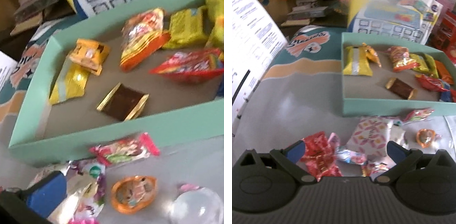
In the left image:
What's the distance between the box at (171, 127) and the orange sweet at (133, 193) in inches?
Around 2.9 inches, point to point.

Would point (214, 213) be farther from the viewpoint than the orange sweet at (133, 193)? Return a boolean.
false

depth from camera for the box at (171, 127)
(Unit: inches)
I'd say 9.4 inches.

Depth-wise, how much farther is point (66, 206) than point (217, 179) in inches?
By about 1.6 inches.

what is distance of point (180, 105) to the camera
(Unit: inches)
11.4 inches from the camera.

